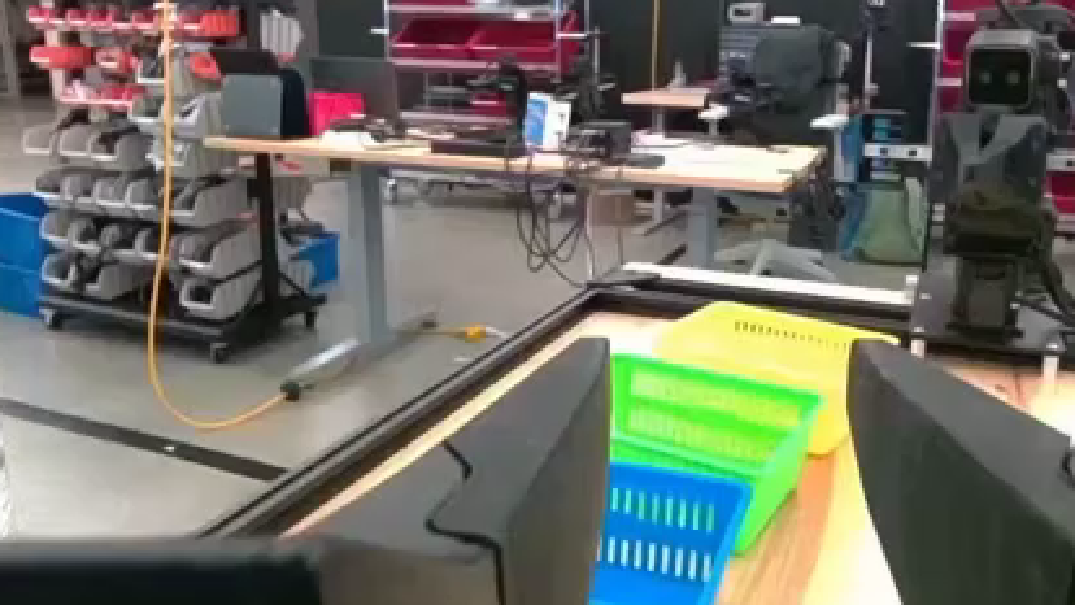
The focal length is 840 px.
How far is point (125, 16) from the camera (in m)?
2.773
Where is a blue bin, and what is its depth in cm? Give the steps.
Location: (3, 214)
Opposite edges: (1, 196), (4, 264)
Apparent size = sqrt((4 - 1)**2 + (264 - 196)**2) = 68 px
Physical size ~ 25.7 cm
Depth = focal length * physical size / apparent size = 840 * 25.7 / 68 = 317.5 cm
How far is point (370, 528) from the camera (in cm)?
6.1
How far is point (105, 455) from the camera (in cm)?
218.5
